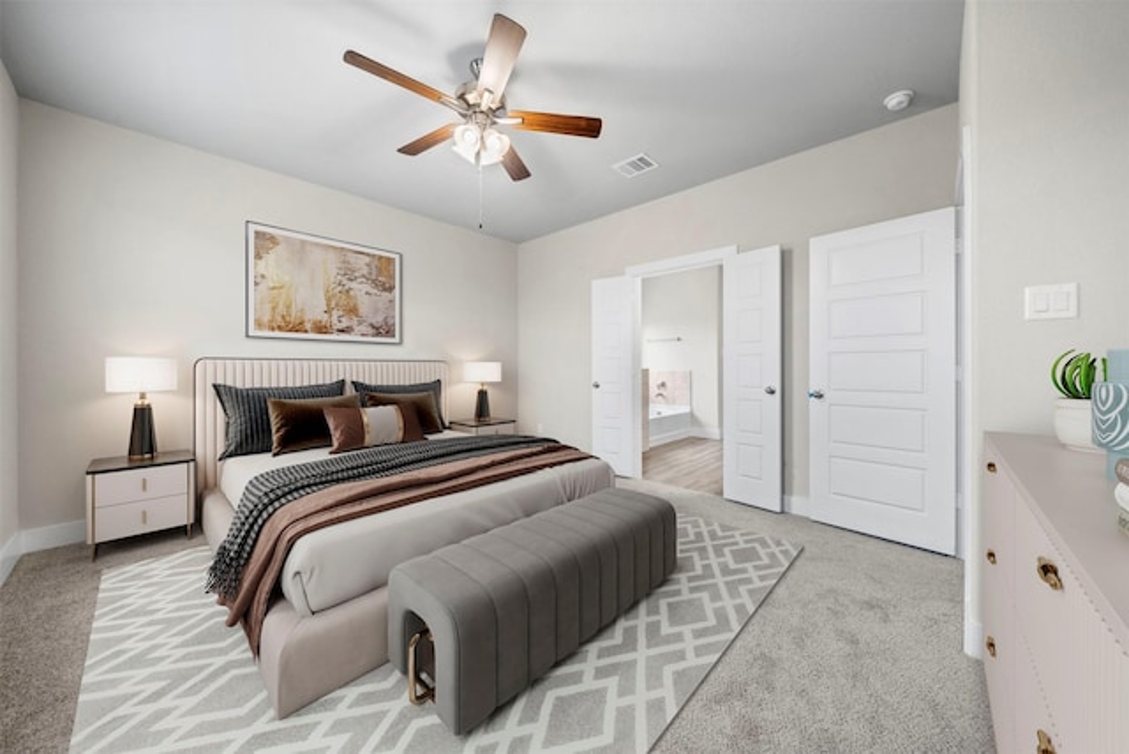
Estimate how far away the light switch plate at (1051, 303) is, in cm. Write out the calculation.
Edge pixels: (1023, 302), (1078, 300)
Physical span ≈ 18.3 cm
Apparent span = √((1078 − 1023)² + (302 − 300)²) = 55 px
Focal length ≈ 430 px
Depth = focal length × physical span ÷ apparent span = 430 × 18.3 ÷ 55 = 143.1 cm
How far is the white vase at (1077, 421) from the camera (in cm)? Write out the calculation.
Edge pixels: (1075, 398), (1075, 449)
Physical span ≈ 14.6 cm
Apparent span = 449 − 398 = 51 px
Depth = focal length × physical span ÷ apparent span = 430 × 14.6 ÷ 51 = 123.1 cm
